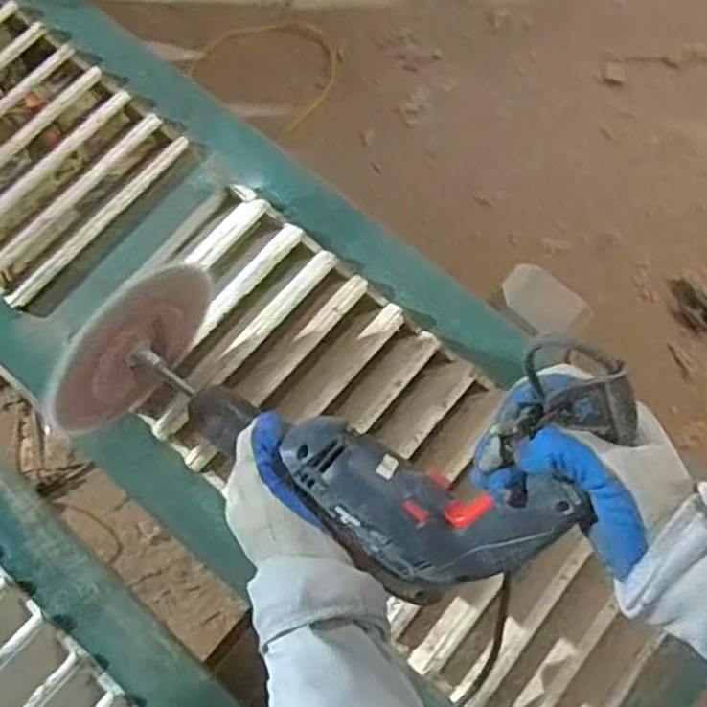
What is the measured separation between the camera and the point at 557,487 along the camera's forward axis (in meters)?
0.40

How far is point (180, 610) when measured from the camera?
127.8 centimetres

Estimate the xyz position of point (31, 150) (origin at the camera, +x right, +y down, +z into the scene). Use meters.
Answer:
(-0.309, -0.194, 0.687)

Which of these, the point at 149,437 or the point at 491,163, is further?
the point at 491,163

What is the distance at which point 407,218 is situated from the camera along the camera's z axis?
1.46 m

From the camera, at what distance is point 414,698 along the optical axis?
0.40 m

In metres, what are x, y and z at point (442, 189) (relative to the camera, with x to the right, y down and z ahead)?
(0.184, -0.341, 1.486)

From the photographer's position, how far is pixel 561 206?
4.801ft

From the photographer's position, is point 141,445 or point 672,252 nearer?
point 141,445

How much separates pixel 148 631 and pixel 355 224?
1.292ft

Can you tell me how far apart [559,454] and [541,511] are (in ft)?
0.18

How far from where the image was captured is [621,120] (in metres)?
1.55

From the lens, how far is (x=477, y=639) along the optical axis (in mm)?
573

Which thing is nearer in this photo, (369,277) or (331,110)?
(369,277)

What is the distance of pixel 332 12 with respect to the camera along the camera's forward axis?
1.63 meters

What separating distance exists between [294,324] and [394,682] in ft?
1.09

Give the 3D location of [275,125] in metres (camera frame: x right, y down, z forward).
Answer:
(-0.161, -0.470, 1.482)

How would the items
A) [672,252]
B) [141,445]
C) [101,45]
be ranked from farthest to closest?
[672,252] > [101,45] > [141,445]

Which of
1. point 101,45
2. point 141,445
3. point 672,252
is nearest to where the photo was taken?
point 141,445

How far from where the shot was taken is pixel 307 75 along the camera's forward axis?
61.11 inches

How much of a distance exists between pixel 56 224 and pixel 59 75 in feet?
0.53

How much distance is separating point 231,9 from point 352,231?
3.800 ft

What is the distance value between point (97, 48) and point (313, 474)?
0.51m
